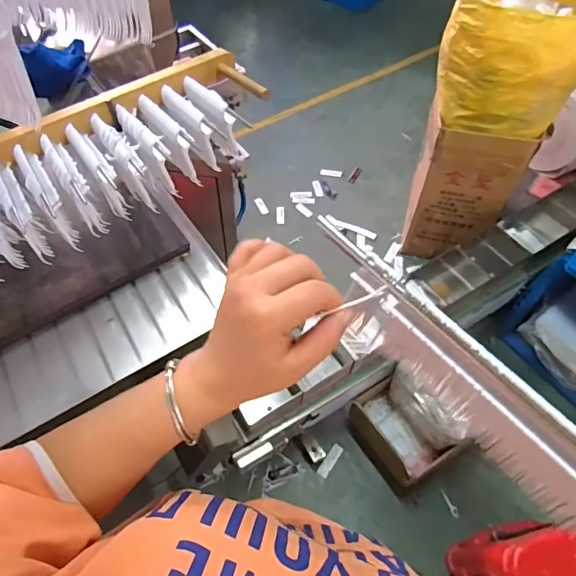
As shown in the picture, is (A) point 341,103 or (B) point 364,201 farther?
(A) point 341,103

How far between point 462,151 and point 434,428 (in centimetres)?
78.9

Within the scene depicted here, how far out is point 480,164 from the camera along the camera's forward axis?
1398 millimetres

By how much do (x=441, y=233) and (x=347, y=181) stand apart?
0.514m

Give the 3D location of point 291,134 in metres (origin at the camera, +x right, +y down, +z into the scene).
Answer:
(0.006, -0.701, 2.081)

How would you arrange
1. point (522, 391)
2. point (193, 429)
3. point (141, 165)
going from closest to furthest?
point (522, 391)
point (193, 429)
point (141, 165)

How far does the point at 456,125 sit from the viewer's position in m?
1.332

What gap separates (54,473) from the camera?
320mm

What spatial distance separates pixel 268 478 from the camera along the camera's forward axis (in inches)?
53.22

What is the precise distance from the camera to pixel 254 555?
0.282m

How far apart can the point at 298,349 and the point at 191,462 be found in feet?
2.835

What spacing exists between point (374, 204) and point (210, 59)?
1.497m

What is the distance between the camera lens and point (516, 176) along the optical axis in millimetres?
1390

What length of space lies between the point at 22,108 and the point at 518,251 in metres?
1.389

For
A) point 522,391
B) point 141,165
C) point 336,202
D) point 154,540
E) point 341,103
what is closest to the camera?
point 154,540

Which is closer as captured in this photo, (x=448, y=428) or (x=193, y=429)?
(x=193, y=429)

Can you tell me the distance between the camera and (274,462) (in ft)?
4.512

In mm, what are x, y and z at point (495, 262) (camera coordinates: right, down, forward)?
(593, -80, 1428)

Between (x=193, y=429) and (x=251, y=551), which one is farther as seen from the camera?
(x=193, y=429)

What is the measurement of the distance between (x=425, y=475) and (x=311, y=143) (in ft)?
4.602

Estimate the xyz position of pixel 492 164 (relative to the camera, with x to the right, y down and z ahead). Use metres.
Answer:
(0.577, -0.359, 1.395)

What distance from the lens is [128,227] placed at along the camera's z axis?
514mm

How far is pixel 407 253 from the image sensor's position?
1.755 meters
